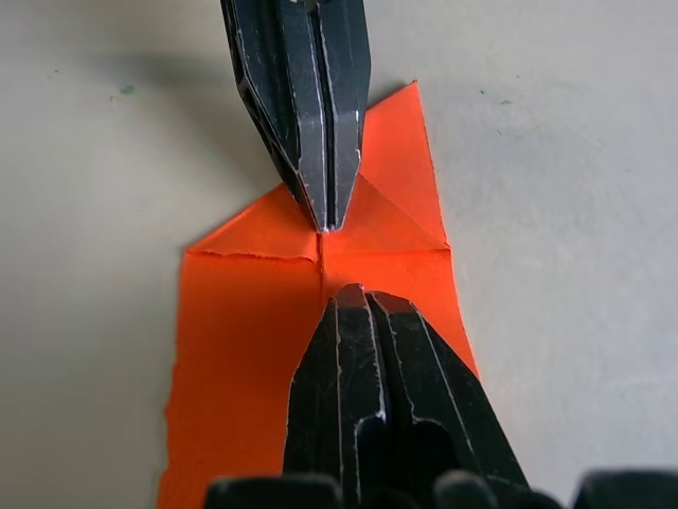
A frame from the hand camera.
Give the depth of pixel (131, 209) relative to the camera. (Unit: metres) Somewhere near 0.12 m.
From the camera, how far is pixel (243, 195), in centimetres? I'd say 12 cm.
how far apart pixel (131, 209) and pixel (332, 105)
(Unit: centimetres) Somewhere around 6 cm.
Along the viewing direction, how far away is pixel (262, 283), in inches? The camera is 4 in from pixel (262, 283).
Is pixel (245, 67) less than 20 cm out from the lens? yes
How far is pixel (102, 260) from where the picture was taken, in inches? Estimated at 4 in.
